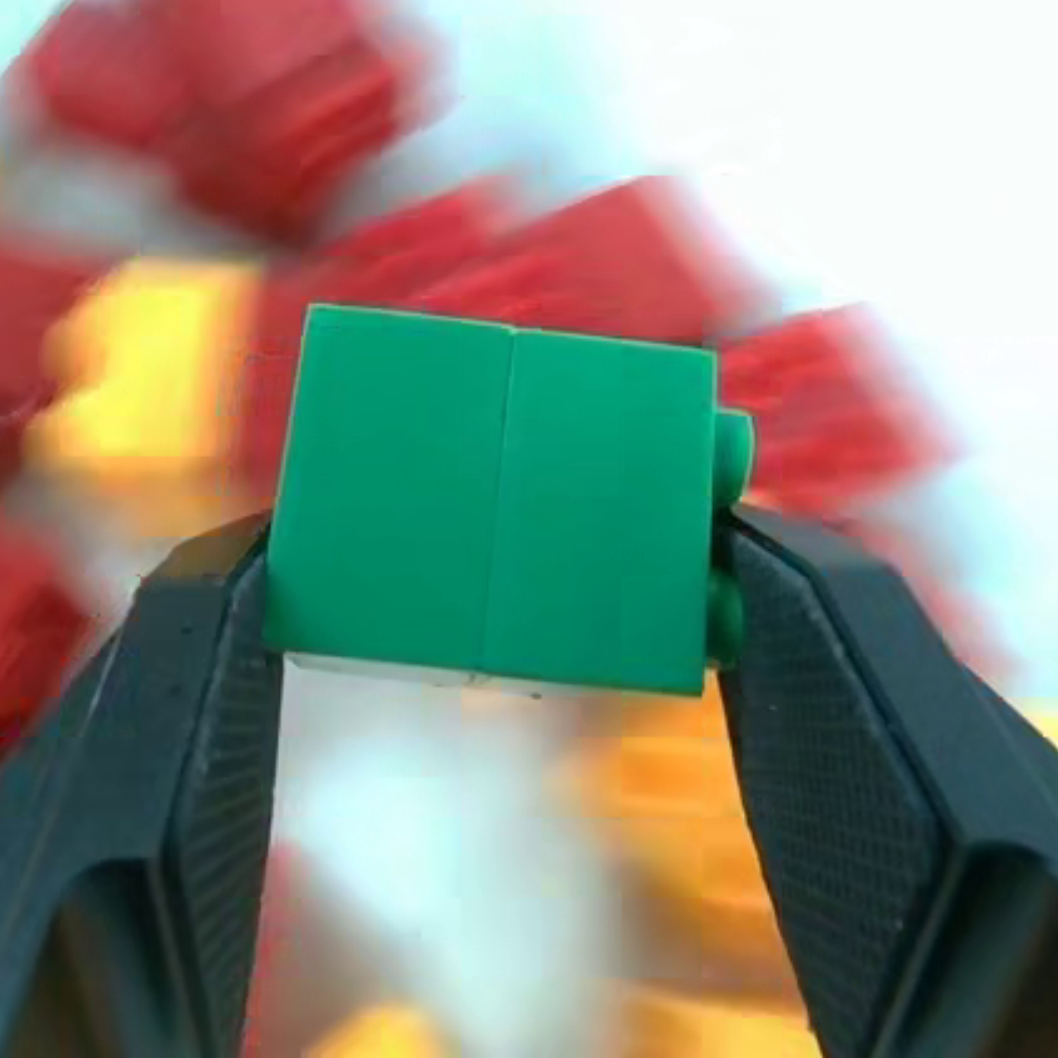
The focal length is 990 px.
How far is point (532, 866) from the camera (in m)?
0.133
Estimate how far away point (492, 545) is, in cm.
8.6
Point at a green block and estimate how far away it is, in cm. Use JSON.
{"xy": [512, 497], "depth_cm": 8.7}
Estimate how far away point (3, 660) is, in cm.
12.6
